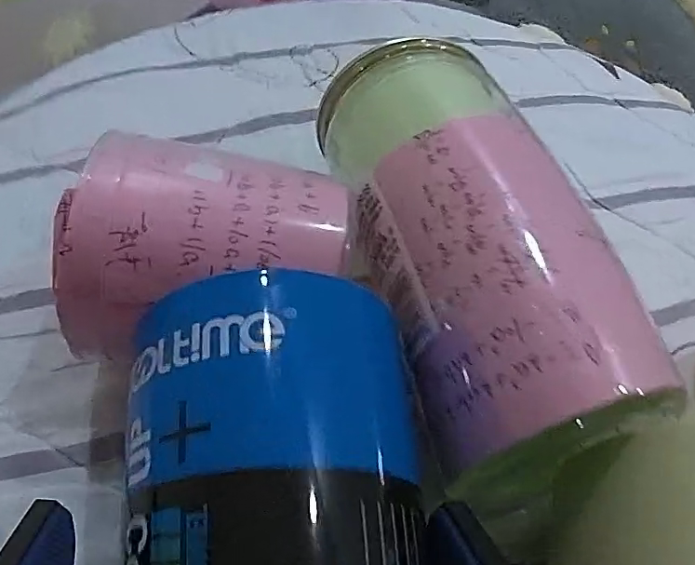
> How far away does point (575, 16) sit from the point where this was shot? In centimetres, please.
The depth is 67.1 centimetres.
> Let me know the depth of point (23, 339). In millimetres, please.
Roughly 167 millimetres from the viewpoint.
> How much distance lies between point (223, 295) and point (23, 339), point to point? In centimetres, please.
approx 9.9 centimetres
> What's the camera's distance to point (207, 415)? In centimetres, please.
It's 9.8 centimetres away.
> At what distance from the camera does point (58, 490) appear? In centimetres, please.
Around 13.8 centimetres.
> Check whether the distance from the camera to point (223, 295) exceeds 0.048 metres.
Yes
